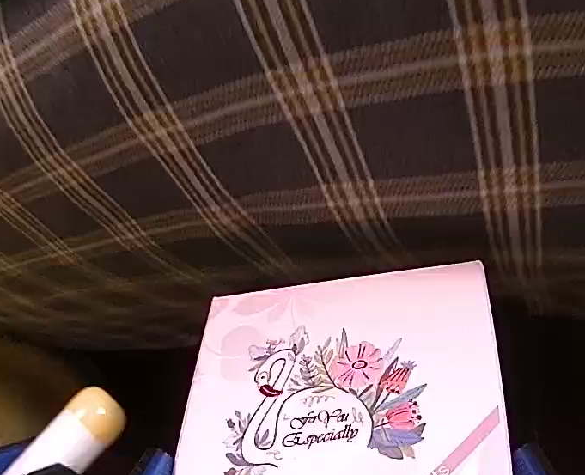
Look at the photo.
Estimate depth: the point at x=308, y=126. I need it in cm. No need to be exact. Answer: 12
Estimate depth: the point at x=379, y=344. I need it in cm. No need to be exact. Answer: 11
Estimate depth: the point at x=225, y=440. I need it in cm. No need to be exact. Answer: 11
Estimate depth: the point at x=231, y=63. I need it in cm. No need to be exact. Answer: 11
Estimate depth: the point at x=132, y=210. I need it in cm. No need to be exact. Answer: 16
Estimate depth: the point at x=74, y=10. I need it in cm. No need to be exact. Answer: 11
